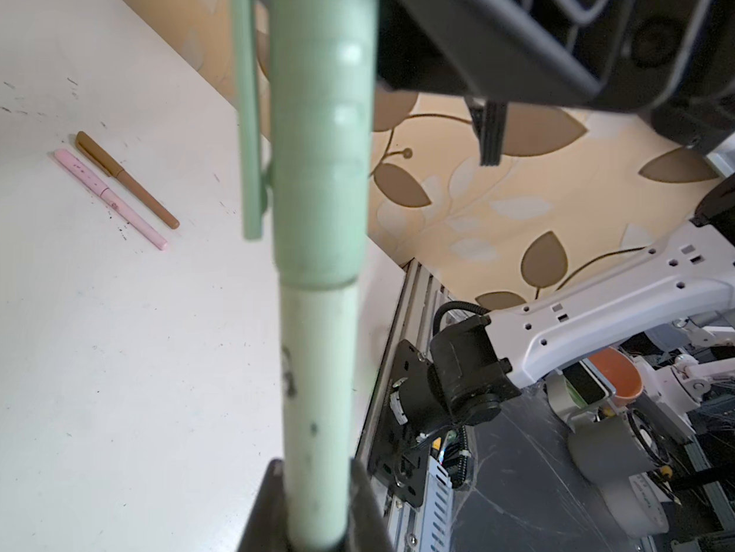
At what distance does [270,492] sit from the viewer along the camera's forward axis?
7.8 centimetres

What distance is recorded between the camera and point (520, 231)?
69.9 cm

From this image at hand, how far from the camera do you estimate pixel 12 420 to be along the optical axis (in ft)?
0.77

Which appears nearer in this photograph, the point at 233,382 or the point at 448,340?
the point at 233,382

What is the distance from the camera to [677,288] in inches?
14.12

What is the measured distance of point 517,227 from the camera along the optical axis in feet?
2.28

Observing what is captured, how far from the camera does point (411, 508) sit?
42.9 cm

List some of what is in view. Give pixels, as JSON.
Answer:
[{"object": "green cap", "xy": [320, 150]}]

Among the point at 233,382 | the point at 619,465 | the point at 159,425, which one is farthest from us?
the point at 619,465

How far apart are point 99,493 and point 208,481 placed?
7.9cm

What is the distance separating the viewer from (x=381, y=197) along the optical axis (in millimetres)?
720

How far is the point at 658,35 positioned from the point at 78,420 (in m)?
0.35

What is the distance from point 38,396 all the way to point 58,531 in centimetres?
8.4

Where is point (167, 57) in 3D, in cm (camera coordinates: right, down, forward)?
(-32.0, -32.6, 57.5)

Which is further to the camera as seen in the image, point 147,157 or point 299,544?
point 147,157

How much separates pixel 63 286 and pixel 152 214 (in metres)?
0.12

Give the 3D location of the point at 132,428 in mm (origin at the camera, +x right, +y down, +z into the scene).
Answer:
(-181, 109, 284)

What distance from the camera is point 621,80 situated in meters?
0.07
